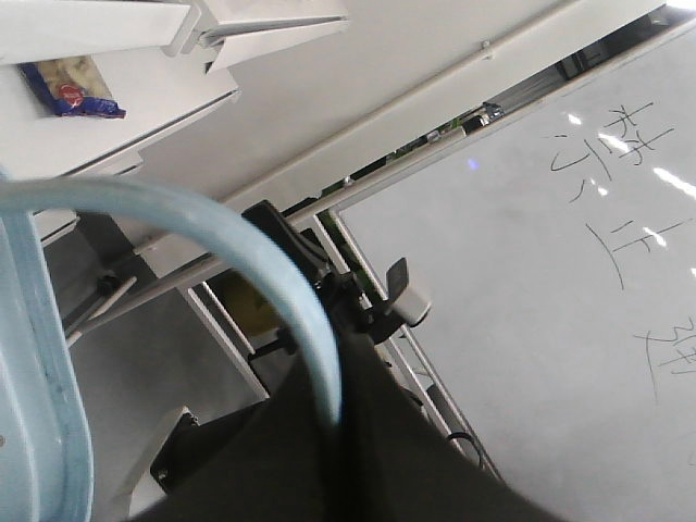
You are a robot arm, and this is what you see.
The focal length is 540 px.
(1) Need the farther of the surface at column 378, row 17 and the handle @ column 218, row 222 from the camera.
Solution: The surface at column 378, row 17
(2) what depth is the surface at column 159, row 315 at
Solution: Around 1.78 m
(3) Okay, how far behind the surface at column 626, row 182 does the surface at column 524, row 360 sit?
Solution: Around 0.17 m
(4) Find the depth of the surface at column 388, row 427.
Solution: Around 0.08 m
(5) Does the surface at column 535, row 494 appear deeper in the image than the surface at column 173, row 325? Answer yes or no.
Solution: No
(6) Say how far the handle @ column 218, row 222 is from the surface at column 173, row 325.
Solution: Around 1.84 m
